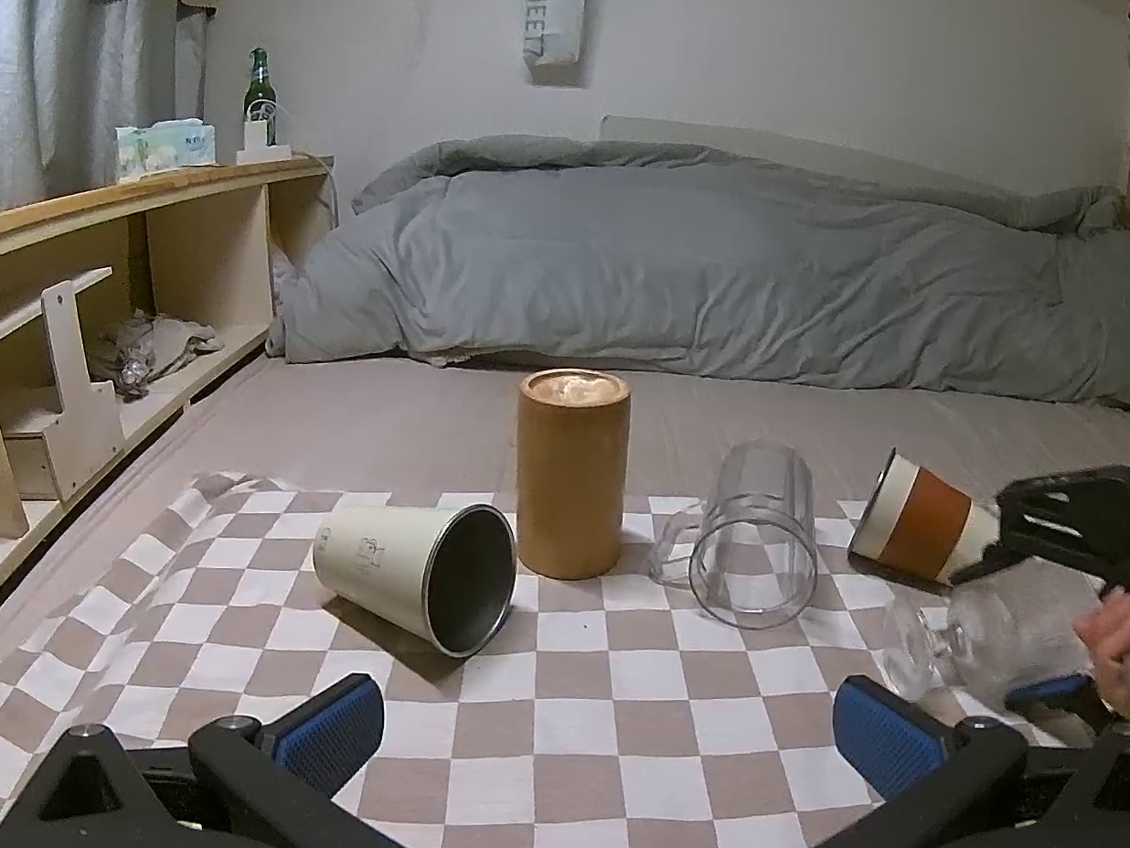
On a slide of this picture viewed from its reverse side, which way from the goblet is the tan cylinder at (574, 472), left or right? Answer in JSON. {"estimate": "right"}
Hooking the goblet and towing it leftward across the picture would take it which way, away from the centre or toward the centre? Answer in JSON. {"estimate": "toward the centre"}
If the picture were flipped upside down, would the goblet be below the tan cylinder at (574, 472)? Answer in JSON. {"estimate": "no"}
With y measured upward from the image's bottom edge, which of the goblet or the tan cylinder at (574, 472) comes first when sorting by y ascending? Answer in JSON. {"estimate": "the goblet"}
